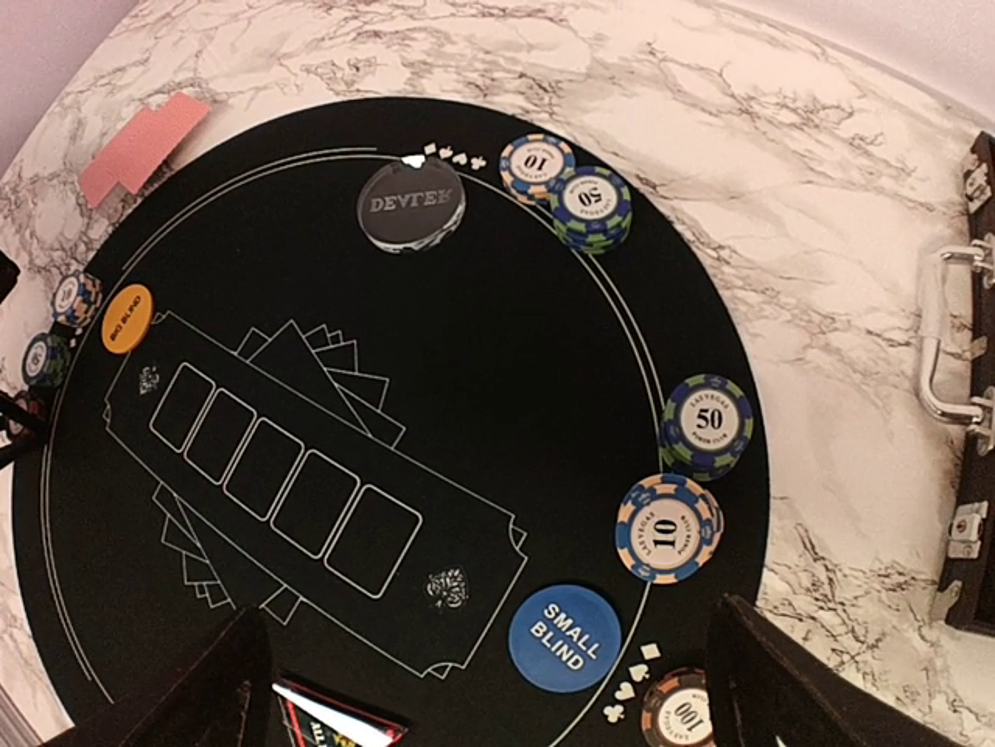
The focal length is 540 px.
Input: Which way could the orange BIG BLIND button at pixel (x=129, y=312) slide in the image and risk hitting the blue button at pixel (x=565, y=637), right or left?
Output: right
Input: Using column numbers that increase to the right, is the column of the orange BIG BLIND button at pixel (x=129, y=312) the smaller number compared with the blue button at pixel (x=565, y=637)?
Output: yes
